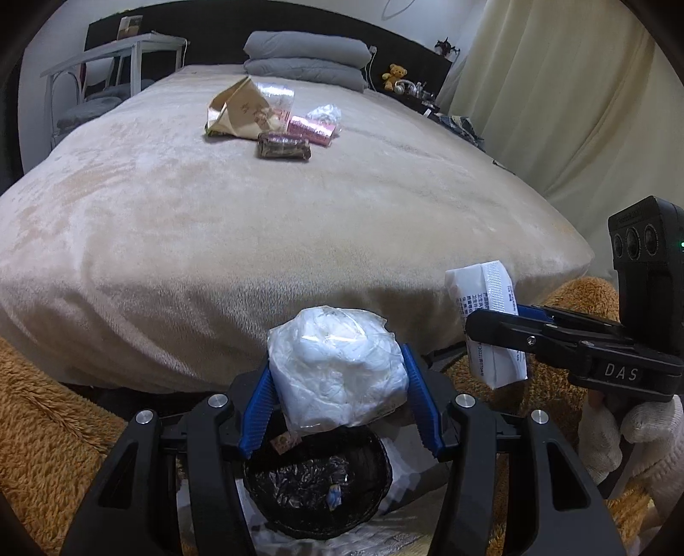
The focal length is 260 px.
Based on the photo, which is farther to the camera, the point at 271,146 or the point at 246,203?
the point at 271,146

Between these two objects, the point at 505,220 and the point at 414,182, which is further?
the point at 505,220

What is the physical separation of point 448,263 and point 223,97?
0.335 m

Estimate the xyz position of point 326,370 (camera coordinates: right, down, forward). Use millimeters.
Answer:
(-6, 28, 84)

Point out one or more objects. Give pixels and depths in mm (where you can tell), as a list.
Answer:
- crumpled white plastic-wrapped wad [338,368]: 85 mm
- round black-lined trash bin [316,483]: 423 mm
- beige plush blanket [257,223]: 187 mm
- orange-brown shaggy rug [47,428]

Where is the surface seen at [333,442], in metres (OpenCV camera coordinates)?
(-0.023, 0.333, 0.490)

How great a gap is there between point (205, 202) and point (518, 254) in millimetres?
406

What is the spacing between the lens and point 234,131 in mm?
263

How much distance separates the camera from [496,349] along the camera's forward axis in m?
0.132

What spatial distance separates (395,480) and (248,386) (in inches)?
23.30

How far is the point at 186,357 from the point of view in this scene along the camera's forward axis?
6.67 inches

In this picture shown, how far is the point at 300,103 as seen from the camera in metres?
0.506

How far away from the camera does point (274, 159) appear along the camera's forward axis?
10.18 inches

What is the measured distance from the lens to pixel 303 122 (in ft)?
1.014

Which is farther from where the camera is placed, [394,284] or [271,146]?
[271,146]

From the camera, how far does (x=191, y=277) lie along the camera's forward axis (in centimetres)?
14.6

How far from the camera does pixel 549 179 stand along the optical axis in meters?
1.056

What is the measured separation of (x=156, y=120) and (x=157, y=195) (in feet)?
0.796
